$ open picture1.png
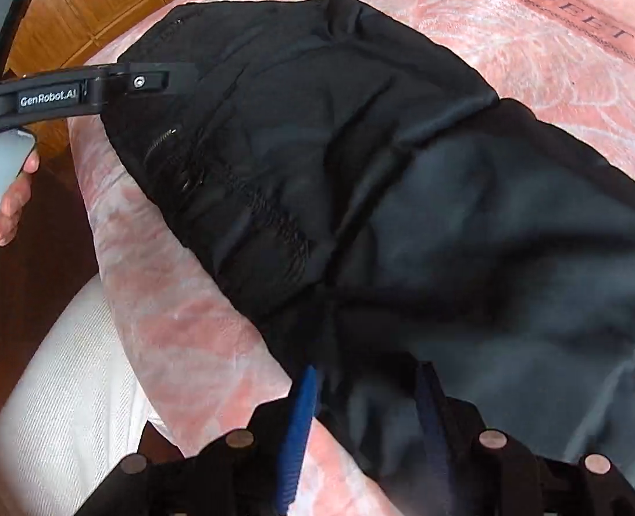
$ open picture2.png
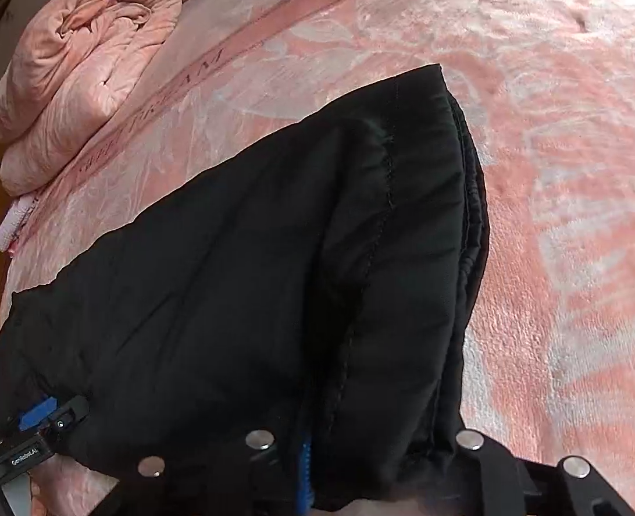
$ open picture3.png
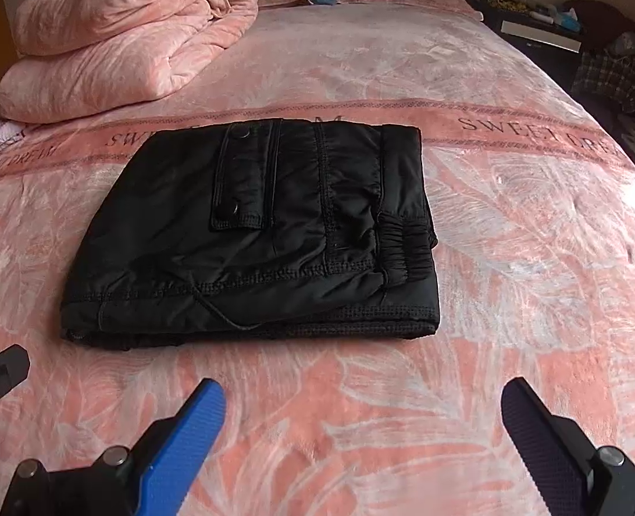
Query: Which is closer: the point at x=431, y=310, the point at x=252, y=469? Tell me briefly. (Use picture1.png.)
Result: The point at x=252, y=469, it seems.
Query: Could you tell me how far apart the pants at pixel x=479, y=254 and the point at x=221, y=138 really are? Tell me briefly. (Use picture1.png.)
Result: roughly 177 millimeters
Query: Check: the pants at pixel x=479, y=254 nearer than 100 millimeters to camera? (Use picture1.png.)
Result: no
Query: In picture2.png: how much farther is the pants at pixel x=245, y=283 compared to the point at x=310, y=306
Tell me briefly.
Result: Roughly 22 millimeters farther from the camera.
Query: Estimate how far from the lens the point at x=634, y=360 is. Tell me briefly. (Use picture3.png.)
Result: Approximately 226 millimeters.
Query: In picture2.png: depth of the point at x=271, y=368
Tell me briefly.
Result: Depth: 142 millimeters.
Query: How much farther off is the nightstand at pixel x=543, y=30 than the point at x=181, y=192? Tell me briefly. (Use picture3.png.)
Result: By about 862 millimeters.
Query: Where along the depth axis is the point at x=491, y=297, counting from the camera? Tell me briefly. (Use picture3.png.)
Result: Close to 290 millimeters.
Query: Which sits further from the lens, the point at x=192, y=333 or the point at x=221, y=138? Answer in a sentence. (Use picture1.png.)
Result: That would be the point at x=221, y=138.
